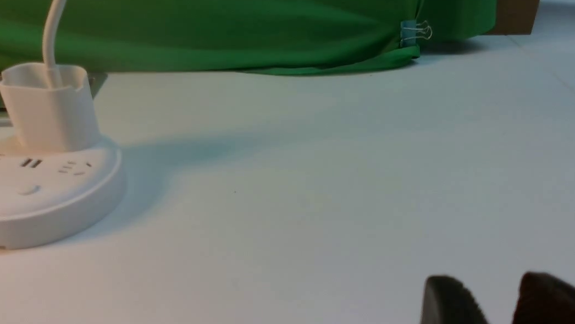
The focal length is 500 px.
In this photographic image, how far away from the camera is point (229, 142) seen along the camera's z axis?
18.68 inches

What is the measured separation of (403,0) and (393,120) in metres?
0.185

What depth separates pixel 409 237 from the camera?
35.4 centimetres

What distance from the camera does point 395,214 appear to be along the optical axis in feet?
1.233

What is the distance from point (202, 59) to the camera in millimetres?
616

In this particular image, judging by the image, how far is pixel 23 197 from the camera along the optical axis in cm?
35.5

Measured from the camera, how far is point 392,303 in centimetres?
30.2

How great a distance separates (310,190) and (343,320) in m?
0.137

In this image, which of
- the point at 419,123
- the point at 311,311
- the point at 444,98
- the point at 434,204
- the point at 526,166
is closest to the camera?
the point at 311,311

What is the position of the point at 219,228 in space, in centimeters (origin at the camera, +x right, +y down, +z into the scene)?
(-5.0, 4.9, 36.8)

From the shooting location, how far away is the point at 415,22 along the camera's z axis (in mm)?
619

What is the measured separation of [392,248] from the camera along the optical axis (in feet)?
1.128

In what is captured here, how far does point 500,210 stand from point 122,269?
0.915 feet

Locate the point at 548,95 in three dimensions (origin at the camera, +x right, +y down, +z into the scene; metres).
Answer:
(0.291, -0.073, 0.550)

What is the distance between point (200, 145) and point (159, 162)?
4.3 centimetres

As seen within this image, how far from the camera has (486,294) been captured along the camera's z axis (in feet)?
1.003

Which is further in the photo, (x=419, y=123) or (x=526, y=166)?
(x=419, y=123)

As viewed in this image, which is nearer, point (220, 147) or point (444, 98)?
point (220, 147)

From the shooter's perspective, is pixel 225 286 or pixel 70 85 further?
pixel 70 85

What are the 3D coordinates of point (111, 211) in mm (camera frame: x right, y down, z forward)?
(-134, 38, 388)

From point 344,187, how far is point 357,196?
1.6 centimetres

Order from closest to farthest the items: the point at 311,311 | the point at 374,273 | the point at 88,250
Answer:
the point at 311,311, the point at 374,273, the point at 88,250
